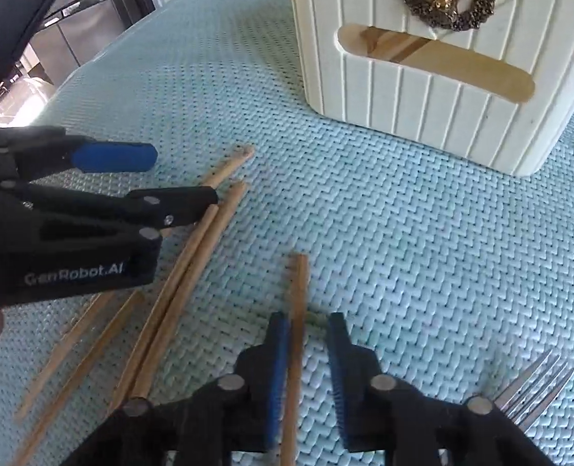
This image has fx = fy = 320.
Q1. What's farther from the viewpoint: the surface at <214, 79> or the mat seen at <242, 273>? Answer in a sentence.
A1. The surface at <214, 79> is the farther one.

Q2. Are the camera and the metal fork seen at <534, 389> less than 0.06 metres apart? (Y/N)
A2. N

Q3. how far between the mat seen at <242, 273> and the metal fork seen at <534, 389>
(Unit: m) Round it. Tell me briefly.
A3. About 0.14 metres.

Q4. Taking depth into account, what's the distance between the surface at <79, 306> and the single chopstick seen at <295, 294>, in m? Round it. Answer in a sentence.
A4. My estimate is 0.12 metres.

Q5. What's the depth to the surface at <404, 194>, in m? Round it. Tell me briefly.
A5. Depth: 0.15 metres.

